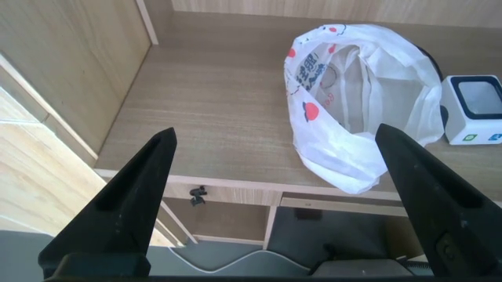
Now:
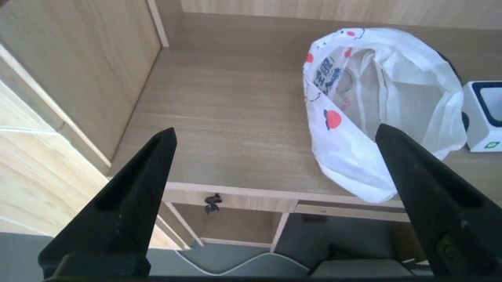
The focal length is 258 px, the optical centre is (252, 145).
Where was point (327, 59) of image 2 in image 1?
[311, 55]
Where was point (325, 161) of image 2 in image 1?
[305, 153]
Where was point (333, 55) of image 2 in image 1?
[317, 51]
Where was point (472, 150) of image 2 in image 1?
[451, 142]
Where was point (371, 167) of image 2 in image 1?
[348, 158]
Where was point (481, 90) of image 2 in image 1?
[460, 84]
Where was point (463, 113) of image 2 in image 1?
[442, 106]
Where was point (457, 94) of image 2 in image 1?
[435, 88]
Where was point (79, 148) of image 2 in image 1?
[65, 140]
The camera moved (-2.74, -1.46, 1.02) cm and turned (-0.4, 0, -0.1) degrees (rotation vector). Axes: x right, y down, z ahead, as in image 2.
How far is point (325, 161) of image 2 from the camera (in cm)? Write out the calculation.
Match in image 1: (305, 153)
Lens distortion: small
Without the rotation = (305, 153) rotated by (0.4, 0, 0.1) degrees = (305, 151)
Parallax in x = 305 - 325 = -20 px
Pixels from centre = 305 - 252 = 53 px
Depth = (focal length · move right - pixels from centre · move ahead) / parallax = (258 · (-2.74) - 53 · 1.02) / (-20) = (-706.92 - 54.06) / (-20) = -760.98 / (-20) = 38.0 cm
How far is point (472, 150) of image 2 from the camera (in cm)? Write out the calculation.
Match in image 1: (451, 142)
Lens distortion: small
Without the rotation = (451, 142) rotated by (0.4, 0, 0.1) degrees = (451, 141)
Parallax in x = 451 - 472 = -21 px
Pixels from centre = 451 - 252 = 199 px
Depth = (focal length · move right - pixels from centre · move ahead) / parallax = (258 · (-2.74) - 199 · 1.02) / (-21) = (-706.92 - 202.98) / (-21) = -909.9 / (-21) = 43.3 cm
